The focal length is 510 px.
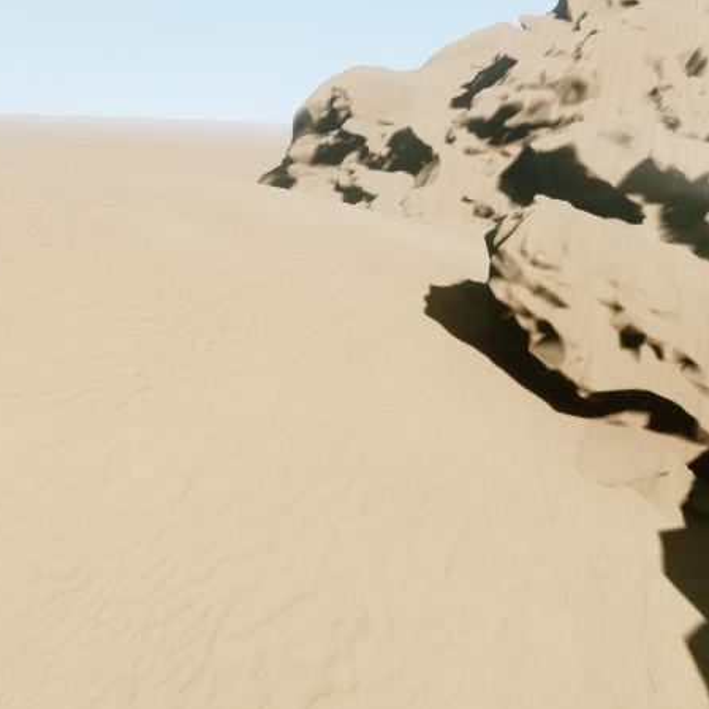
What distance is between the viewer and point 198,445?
28.2ft

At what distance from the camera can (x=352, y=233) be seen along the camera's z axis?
2271 cm

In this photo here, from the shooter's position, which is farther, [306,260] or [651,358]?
[306,260]

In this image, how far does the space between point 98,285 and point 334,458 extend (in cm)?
742

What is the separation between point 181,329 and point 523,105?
47642 mm

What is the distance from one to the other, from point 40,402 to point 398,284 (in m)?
11.7

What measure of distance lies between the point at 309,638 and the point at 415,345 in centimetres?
874

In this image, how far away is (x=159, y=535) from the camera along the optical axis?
23.4 ft

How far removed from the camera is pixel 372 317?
47.8ft

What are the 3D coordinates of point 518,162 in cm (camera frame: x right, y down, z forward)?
(1614, -1865, 4876)

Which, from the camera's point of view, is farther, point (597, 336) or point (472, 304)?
point (472, 304)

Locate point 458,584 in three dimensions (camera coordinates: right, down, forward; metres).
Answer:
(1.57, 3.46, 7.32)

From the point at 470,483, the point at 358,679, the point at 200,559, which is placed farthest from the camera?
the point at 470,483

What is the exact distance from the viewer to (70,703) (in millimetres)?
5349

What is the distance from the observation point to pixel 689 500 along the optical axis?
34.2 feet

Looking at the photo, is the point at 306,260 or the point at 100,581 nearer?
the point at 100,581

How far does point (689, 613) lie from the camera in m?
7.80

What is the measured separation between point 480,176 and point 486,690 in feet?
167

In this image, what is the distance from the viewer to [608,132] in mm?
39779

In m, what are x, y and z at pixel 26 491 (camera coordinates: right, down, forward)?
(-4.40, 1.88, 7.31)

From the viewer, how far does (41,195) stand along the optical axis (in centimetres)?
1774

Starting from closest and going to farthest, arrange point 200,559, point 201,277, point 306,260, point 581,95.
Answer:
point 200,559 → point 201,277 → point 306,260 → point 581,95

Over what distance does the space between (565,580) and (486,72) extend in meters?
66.3
